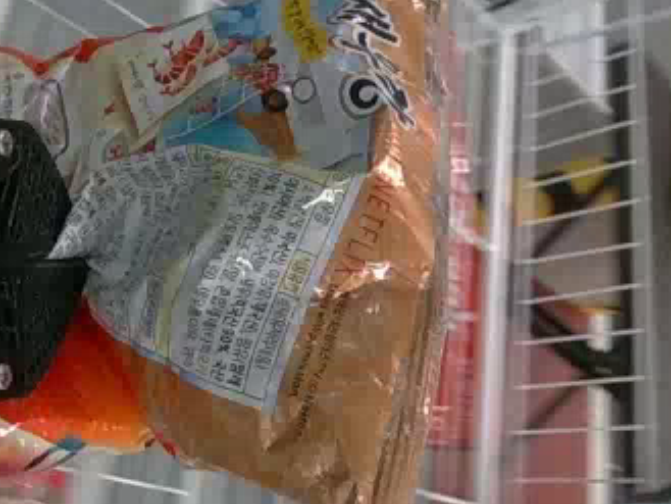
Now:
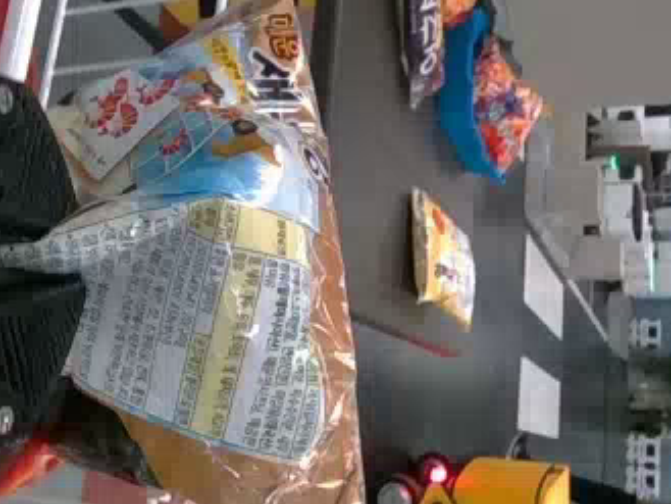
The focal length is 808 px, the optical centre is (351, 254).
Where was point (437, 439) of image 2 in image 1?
out of view
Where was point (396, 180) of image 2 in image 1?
out of view
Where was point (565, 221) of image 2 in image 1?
out of view
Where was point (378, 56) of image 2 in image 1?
out of view
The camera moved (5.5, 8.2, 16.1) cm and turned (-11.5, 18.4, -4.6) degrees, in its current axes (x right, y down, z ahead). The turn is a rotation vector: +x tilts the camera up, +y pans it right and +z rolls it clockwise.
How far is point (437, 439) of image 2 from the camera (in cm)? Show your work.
Match in image 1: out of view, so can't triangulate
Depth by eye ≈ 379.7 cm
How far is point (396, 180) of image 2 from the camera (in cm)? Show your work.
Match in image 1: out of view, so can't triangulate
Depth by eye ≈ 126.8 cm
